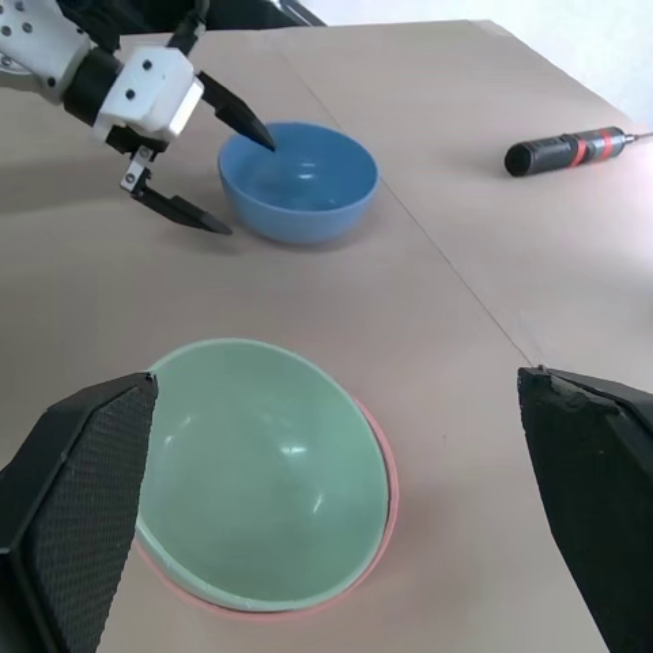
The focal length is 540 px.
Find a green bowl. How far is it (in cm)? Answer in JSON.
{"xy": [261, 517], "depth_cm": 29.2}
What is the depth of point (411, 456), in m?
0.329
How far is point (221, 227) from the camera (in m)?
0.407
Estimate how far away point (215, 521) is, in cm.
28.6
